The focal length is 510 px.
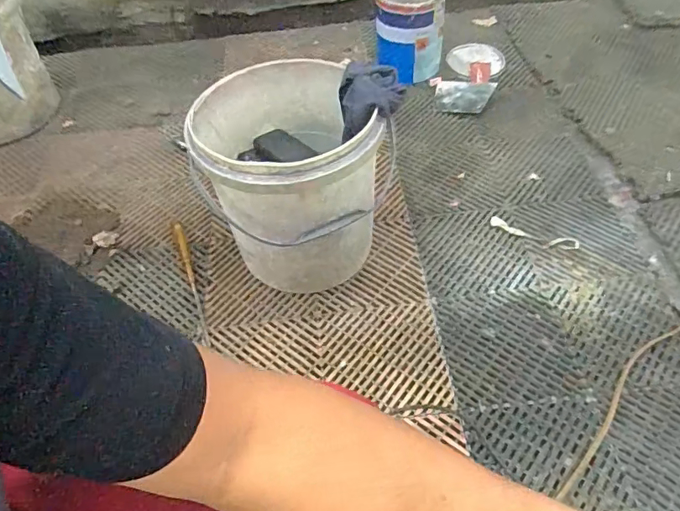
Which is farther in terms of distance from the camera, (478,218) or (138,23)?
(138,23)

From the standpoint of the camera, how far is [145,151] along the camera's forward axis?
3.806ft

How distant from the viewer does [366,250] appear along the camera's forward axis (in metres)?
0.92

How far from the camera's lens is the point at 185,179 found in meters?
1.08

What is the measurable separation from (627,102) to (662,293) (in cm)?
52.2

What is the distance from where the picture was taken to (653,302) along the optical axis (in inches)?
33.89

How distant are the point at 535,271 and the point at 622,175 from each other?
0.33m

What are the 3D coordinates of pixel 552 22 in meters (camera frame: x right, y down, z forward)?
(0.579, -0.634, 1.383)

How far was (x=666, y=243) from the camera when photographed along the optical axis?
941 mm

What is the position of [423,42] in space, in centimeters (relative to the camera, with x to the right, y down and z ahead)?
(19.4, -49.4, 118.1)

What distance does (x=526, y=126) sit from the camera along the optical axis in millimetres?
1144

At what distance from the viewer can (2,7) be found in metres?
1.06

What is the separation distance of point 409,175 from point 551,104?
41.4 cm

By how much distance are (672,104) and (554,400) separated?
2.628 ft

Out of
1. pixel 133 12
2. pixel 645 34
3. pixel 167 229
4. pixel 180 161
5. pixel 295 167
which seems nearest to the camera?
pixel 295 167

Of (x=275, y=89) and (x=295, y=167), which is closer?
(x=295, y=167)

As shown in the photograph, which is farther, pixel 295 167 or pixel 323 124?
pixel 323 124

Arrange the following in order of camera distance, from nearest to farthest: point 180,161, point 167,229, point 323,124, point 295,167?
point 295,167 < point 323,124 < point 167,229 < point 180,161

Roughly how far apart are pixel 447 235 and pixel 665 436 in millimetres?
464

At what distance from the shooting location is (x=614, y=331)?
830 millimetres

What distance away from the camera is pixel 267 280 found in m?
0.89

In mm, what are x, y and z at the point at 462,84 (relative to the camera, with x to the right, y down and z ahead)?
(297, -413, 1229)

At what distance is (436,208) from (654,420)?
511 millimetres
